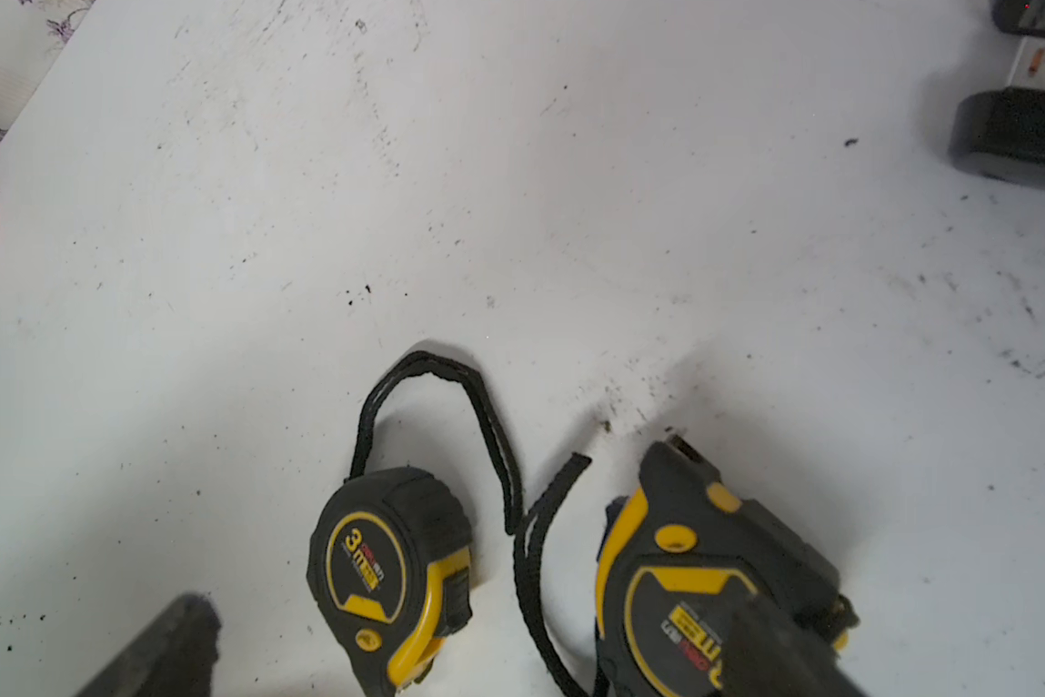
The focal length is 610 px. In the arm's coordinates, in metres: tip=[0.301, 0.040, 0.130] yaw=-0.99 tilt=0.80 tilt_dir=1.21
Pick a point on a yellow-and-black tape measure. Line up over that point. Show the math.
Yellow-and-black tape measure: at (388, 560)
Spot straight below the gripper: (636, 517)
Offset right in the picture: about -0.088 m
Offset up in the picture: about -0.023 m
Picture right, in the arm's axes = (cos(yaw), sin(yaw)) = (cos(-0.99), sin(-0.99)) = (0.549, -0.836)
Picture up, in the arm's axes = (-sin(yaw), cos(yaw)) = (0.836, 0.549)
Move = offset right * picture right + offset up * picture up = -0.088 * (0.549, -0.836) + (-0.023) * (0.836, 0.549) = (-0.068, 0.061) m
Goal = tip + move = (0.301, 0.040) + (-0.068, 0.061) = (0.233, 0.101) m
Length of the move = sqrt((-0.068)^2 + 0.061^2) = 0.091 m
Already lined up (within 0.02 m)? 0.091 >= 0.02, so no
